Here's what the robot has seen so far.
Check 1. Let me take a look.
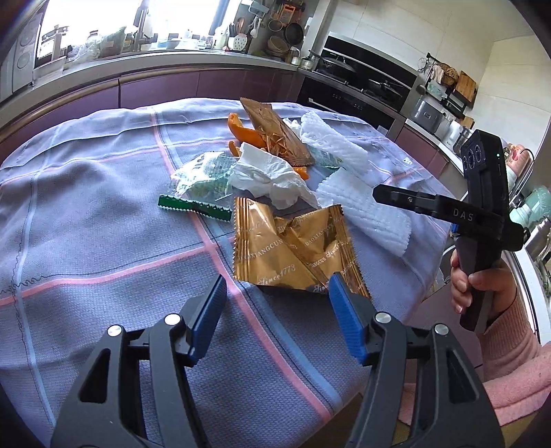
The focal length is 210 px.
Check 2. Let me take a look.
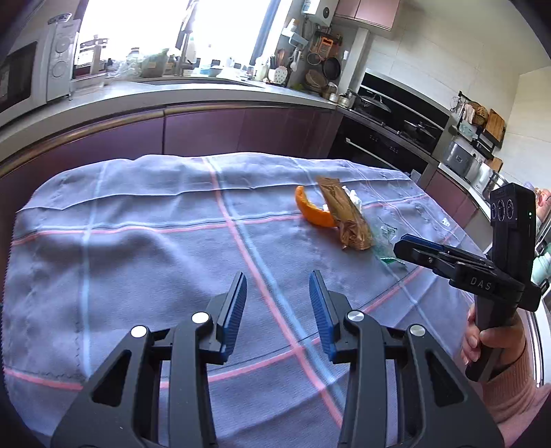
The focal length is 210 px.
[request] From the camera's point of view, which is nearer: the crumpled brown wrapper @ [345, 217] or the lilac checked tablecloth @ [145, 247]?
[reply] the lilac checked tablecloth
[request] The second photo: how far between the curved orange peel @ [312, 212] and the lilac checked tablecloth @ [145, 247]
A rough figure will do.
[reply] 8in
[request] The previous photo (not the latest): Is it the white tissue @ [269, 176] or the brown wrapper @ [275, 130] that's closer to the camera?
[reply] the white tissue
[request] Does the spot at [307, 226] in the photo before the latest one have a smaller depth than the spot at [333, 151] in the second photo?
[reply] yes
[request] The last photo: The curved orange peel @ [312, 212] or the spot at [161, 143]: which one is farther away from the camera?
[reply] the spot at [161, 143]
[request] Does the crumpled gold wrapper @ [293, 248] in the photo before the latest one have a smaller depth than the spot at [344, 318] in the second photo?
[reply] no
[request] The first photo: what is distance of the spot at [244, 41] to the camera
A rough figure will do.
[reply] 47in
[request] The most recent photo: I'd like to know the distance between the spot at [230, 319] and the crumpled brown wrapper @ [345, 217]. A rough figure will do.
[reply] 8in
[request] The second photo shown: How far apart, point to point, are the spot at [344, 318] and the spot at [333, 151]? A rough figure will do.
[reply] 65in
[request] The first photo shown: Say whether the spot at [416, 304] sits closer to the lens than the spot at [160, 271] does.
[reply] no
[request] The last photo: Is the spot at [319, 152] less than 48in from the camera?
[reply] no
